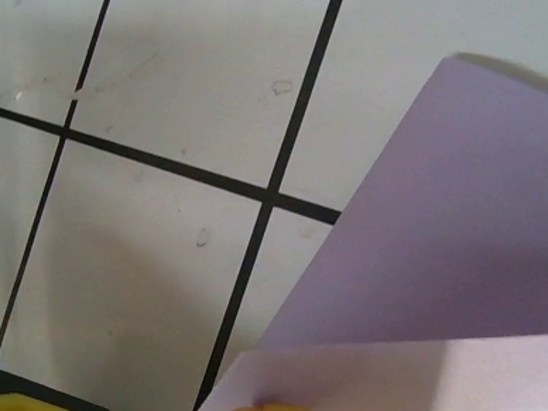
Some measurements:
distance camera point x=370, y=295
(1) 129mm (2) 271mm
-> (1)
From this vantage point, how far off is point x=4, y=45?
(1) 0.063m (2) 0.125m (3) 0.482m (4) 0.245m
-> (4)
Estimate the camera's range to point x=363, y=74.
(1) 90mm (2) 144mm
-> (2)
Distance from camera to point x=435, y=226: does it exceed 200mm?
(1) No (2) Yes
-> (1)
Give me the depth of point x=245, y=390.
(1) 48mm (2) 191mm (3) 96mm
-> (3)
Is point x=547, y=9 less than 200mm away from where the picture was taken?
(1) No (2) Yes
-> (2)
